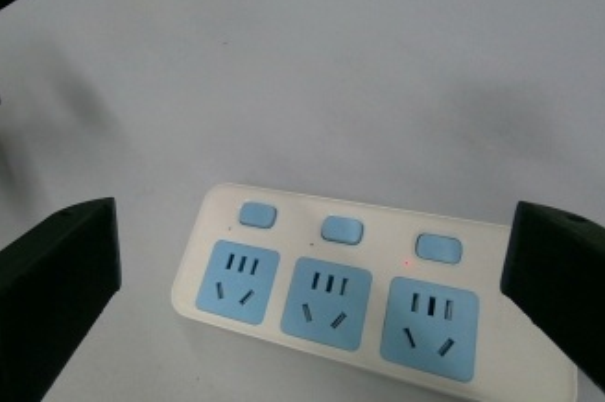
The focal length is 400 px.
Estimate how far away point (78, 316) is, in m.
0.075
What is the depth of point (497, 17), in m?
0.253
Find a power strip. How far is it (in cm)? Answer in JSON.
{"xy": [351, 281], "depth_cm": 17.4}
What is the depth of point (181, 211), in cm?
24.7
